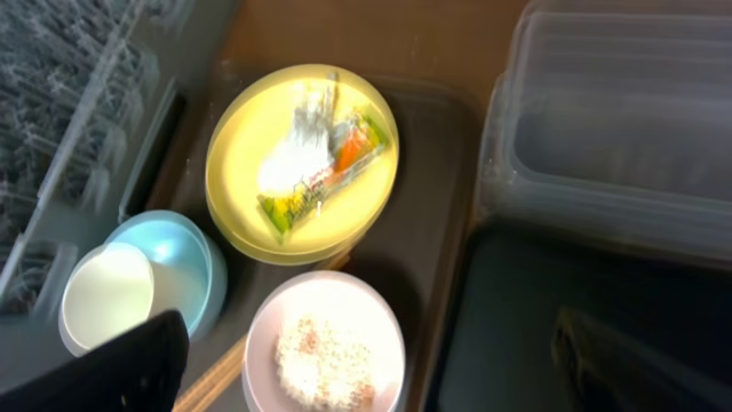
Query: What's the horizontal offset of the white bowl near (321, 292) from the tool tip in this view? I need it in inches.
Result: Roughly 1.3 in to the left for the white bowl near (321, 292).
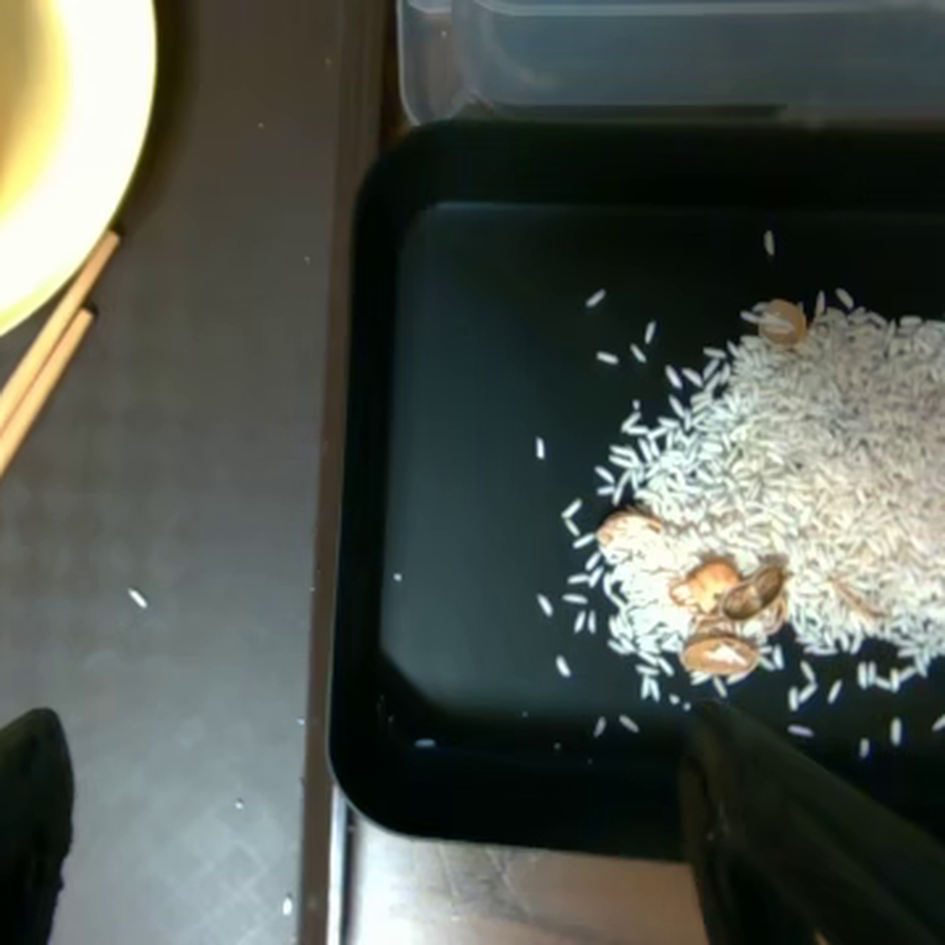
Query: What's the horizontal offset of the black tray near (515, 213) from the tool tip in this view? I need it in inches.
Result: Roughly 1.8 in to the right for the black tray near (515, 213).
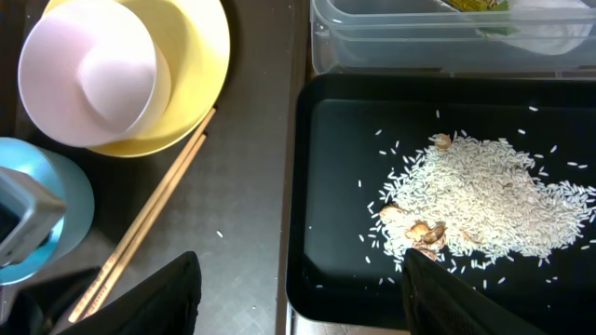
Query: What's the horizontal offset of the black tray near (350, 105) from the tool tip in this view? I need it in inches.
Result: Roughly 1.9 in to the right for the black tray near (350, 105).
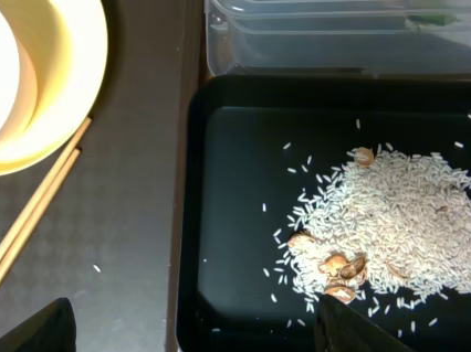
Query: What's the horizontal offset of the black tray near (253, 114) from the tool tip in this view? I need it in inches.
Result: Roughly 1.8 in to the right for the black tray near (253, 114).
